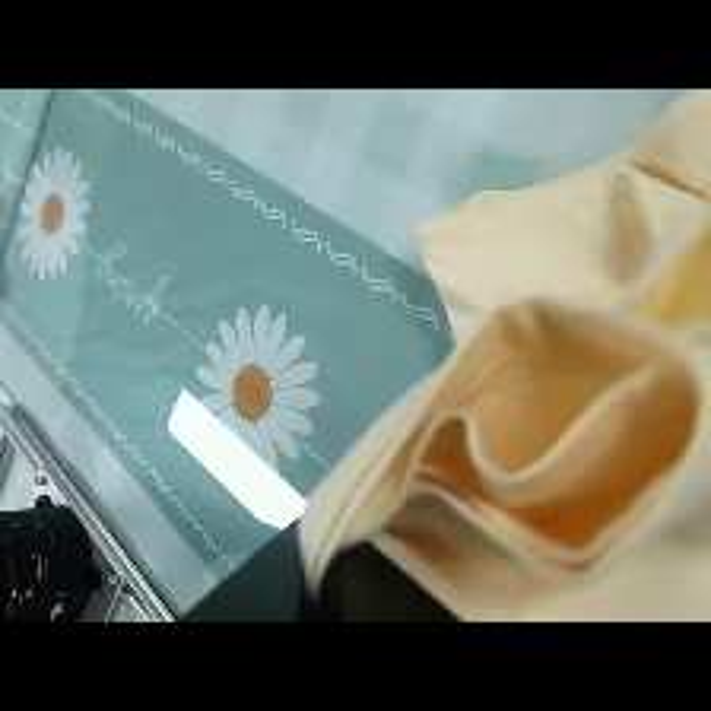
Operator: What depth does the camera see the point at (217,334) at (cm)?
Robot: 54.5 cm.
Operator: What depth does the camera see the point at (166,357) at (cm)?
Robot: 58.7 cm.
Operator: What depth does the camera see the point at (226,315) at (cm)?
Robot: 53.7 cm.
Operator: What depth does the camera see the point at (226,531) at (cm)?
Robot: 53.8 cm.
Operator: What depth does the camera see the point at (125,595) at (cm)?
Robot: 62.4 cm.
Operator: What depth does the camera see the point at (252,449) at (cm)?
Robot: 52.0 cm.
